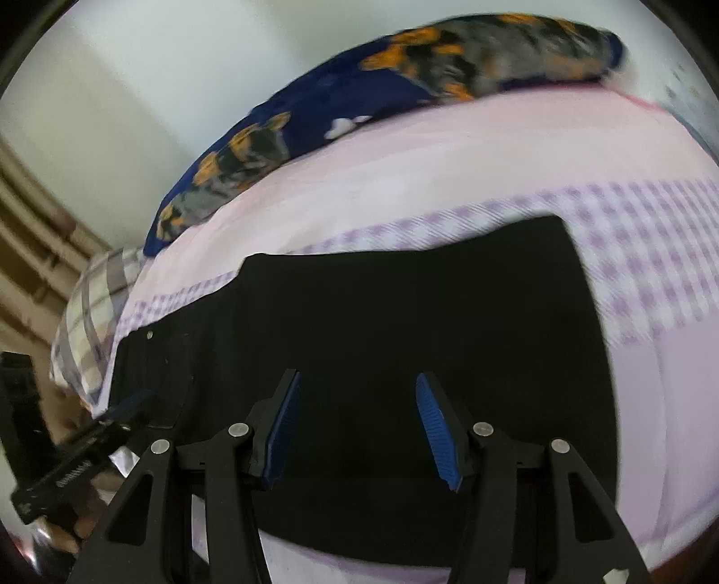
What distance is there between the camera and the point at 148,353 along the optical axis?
28.3 cm

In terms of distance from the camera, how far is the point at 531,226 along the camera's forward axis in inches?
6.45

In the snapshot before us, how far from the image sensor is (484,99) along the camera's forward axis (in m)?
0.288

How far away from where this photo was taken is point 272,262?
9.99 inches

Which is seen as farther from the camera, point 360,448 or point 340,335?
point 340,335

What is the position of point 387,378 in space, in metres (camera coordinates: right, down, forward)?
(0.017, 0.043, 0.158)

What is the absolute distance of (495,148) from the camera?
0.751ft

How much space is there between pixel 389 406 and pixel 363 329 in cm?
5.4

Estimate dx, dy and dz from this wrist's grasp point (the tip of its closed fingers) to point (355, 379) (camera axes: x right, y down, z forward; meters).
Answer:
(-0.002, 0.010, 0.037)

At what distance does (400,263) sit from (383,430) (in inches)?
4.48

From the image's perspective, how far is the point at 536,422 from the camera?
0.107m

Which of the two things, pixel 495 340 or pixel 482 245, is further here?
pixel 482 245

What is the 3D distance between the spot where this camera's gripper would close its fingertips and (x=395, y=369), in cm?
3.6

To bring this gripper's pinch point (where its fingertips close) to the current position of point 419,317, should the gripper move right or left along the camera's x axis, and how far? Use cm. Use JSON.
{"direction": "right", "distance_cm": 3.6}

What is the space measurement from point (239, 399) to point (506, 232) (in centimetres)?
24.0

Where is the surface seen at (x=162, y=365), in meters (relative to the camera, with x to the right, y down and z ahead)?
(-0.234, 0.073, 0.266)

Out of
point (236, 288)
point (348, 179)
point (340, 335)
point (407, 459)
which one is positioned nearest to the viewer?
point (407, 459)

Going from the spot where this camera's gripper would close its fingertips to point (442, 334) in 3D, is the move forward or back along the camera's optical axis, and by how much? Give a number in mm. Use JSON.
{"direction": "forward", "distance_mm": 26}

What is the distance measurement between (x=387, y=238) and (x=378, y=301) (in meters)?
0.069

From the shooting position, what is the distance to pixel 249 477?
6.2 centimetres

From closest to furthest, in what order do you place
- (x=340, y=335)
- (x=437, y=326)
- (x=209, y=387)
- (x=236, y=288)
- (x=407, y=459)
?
(x=407, y=459)
(x=437, y=326)
(x=340, y=335)
(x=209, y=387)
(x=236, y=288)

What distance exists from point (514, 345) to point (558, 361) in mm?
27

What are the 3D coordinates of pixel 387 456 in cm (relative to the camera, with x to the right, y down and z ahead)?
(1.6, 8.4, 13.7)

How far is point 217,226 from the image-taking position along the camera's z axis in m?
0.433

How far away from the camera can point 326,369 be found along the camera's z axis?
17.9 centimetres

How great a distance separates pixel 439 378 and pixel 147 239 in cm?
75.5
